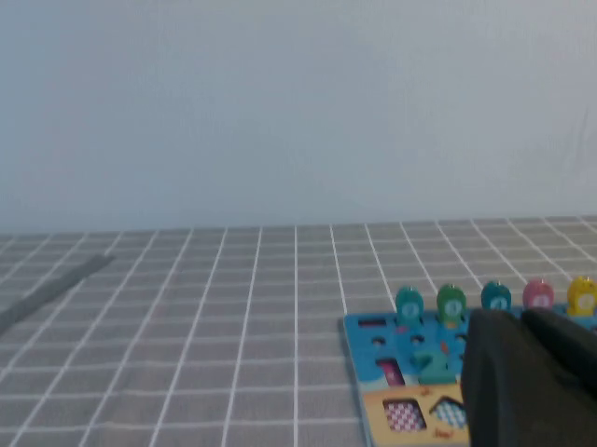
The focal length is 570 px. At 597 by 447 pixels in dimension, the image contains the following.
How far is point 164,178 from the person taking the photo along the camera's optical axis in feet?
2.548

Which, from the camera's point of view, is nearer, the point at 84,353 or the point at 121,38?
the point at 84,353

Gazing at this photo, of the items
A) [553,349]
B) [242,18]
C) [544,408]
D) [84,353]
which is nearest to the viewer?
[544,408]

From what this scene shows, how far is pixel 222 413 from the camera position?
0.412 metres

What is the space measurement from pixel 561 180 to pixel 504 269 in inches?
9.12

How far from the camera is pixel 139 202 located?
0.790 metres

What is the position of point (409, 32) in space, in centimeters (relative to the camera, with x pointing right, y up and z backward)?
(13.6, 24.6, -70.9)

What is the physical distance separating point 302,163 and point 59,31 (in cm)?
34.3

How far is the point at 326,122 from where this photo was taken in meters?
0.750

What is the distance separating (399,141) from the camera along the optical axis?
0.762 metres

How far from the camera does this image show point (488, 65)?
0.727m

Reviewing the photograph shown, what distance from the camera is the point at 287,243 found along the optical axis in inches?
29.33

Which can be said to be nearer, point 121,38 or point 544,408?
point 544,408

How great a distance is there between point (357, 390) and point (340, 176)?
40.1 cm

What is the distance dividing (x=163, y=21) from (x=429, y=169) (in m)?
0.393

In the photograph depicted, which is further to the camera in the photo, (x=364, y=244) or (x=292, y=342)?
(x=364, y=244)

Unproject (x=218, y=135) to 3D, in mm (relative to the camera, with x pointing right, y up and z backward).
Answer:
(-108, 126, -754)

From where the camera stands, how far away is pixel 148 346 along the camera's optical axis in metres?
0.505

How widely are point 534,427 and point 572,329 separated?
0.040 meters

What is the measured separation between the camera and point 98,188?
0.781m

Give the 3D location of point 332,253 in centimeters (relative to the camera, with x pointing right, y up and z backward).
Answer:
(4.0, -3.0, -70.3)

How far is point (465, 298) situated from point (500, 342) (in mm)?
425

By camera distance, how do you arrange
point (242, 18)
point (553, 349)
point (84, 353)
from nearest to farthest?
point (553, 349) < point (84, 353) < point (242, 18)
